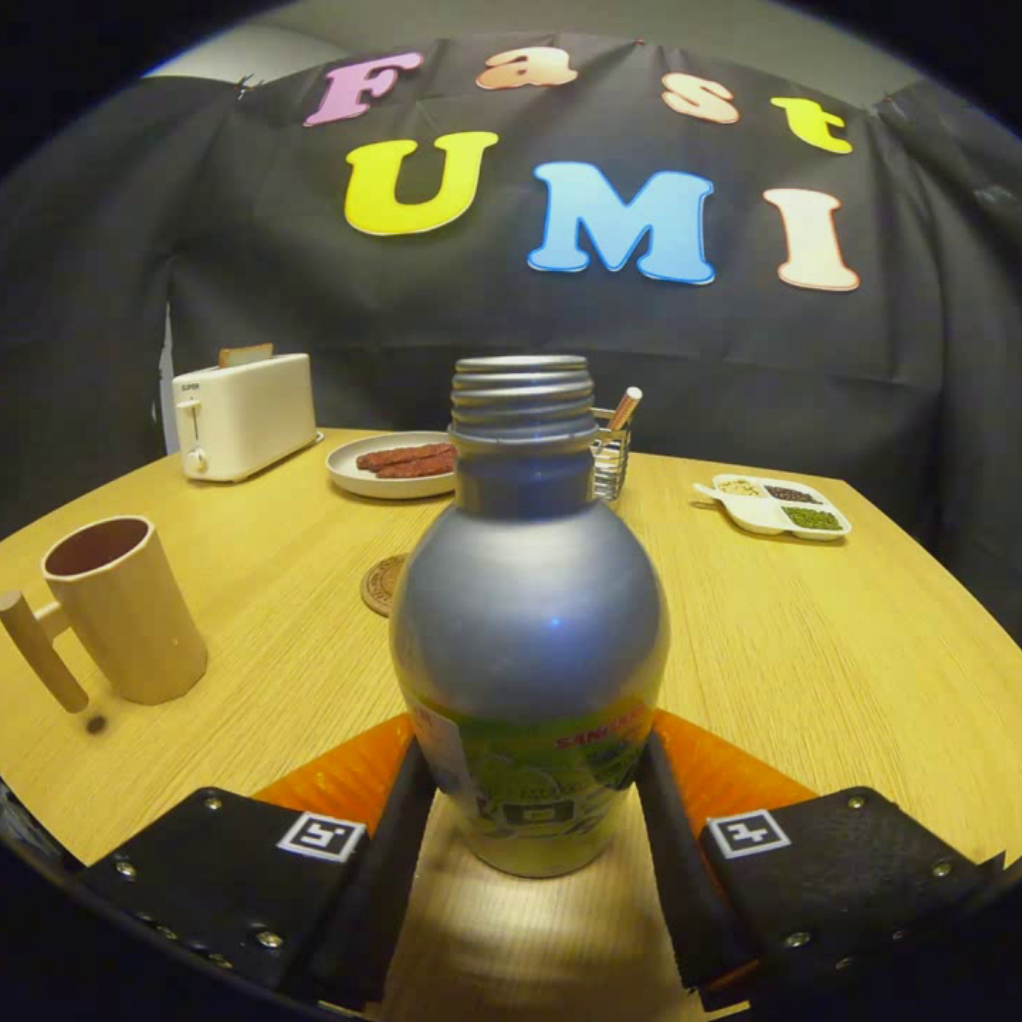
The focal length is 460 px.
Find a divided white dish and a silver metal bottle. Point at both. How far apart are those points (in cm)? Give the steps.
Divided white dish: pixel (778, 507), depth ≈ 44.2 cm
Silver metal bottle: pixel (530, 625), depth ≈ 7.7 cm
Gap in the image plane ≈ 25.5 cm
Depth gap = 44.2 − 7.7 = 36.5 cm
Total distance = √(gap in the image plane² + depth gap²) = √(25.5² + 36.5²) = 44.5 cm
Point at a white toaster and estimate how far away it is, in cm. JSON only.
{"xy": [247, 415], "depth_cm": 48.8}
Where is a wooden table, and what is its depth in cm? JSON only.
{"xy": [826, 669], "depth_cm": 23.6}
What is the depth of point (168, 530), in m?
0.368
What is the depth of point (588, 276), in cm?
64.7
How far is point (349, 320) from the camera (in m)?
0.743
